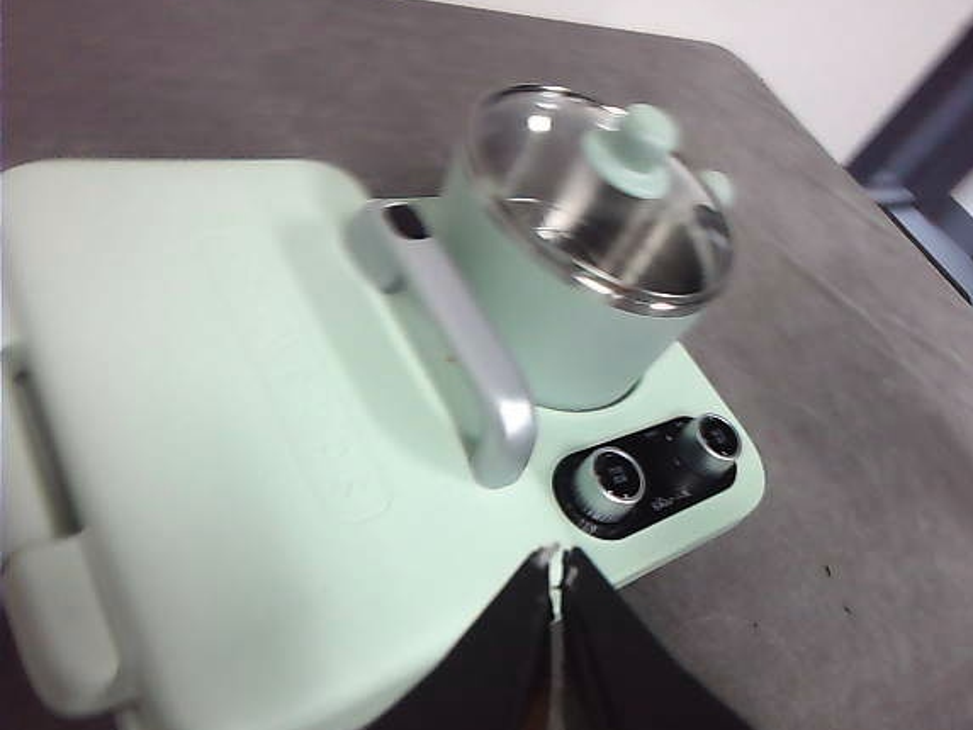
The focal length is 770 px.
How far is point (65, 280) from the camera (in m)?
0.296
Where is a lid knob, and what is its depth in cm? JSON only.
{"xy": [629, 155], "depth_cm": 37.1}
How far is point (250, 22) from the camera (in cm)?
59.7
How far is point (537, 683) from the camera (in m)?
0.099
